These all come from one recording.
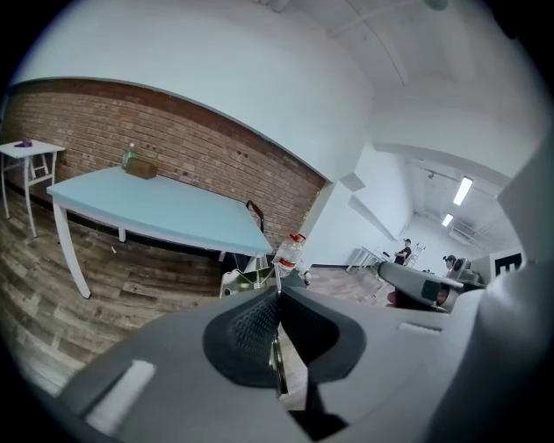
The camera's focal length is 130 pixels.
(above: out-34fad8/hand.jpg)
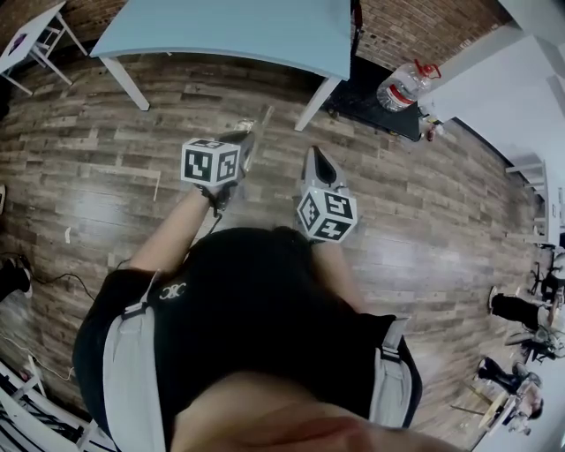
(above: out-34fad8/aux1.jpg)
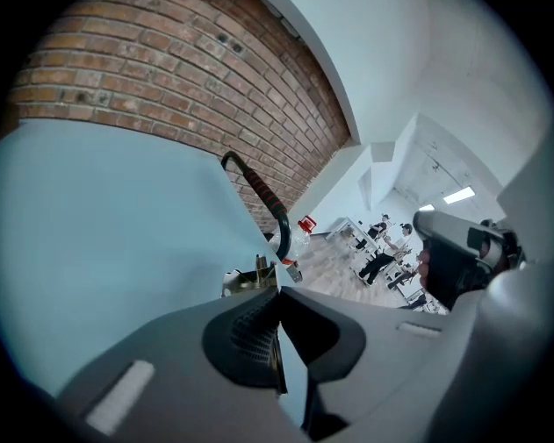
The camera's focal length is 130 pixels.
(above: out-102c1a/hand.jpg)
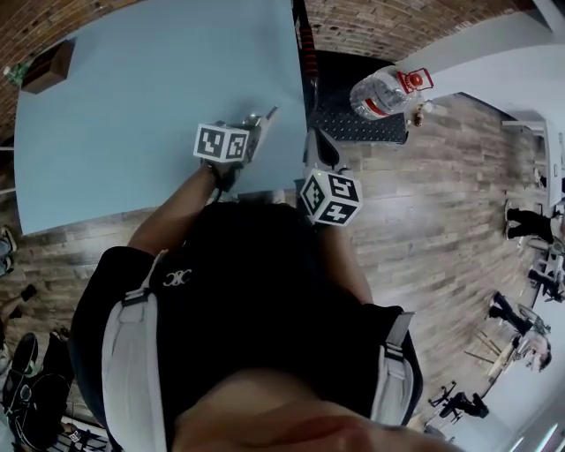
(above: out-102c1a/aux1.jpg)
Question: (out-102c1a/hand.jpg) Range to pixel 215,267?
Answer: Pixel 215,267 sits 19.6 cm from the camera.

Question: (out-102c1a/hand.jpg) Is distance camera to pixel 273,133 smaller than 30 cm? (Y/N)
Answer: N

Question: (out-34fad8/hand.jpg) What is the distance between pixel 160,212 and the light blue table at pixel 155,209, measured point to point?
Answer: The distance of pixel 160,212 from the light blue table at pixel 155,209 is about 3.7 cm.

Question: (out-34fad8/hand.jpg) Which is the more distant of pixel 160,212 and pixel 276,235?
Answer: Of pixel 160,212 and pixel 276,235, the one with the larger depth is pixel 276,235.

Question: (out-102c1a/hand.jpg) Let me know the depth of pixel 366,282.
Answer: From the look of it, pixel 366,282 is 257.1 cm from the camera.

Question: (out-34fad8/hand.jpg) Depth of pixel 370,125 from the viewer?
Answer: In camera coordinates, pixel 370,125 has a depth of 134.4 cm.

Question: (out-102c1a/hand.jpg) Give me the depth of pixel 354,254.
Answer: The distance between the lens and pixel 354,254 is 354.3 cm.

